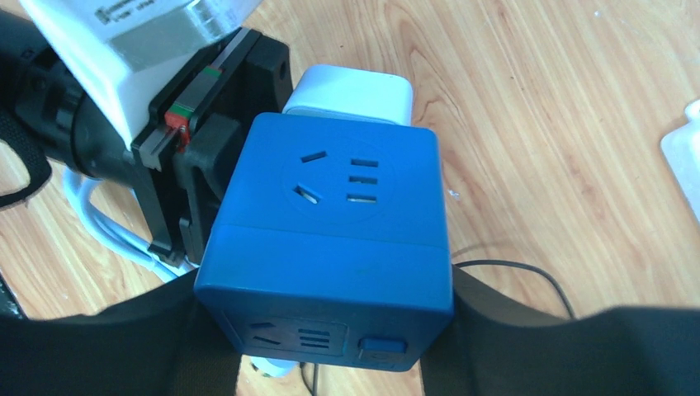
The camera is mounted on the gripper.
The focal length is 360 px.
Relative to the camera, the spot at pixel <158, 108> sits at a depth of 4.6 in.
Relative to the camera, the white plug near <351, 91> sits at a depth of 4.9 in.
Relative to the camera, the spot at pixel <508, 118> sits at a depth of 10.3 in.
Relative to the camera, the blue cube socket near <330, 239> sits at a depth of 3.4 in.
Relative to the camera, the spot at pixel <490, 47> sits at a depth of 10.1 in.
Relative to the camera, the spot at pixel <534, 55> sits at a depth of 10.1 in.
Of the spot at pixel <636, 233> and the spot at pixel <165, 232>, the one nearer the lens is the spot at pixel <165, 232>.
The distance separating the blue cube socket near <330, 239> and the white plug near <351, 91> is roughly 2.4 in.
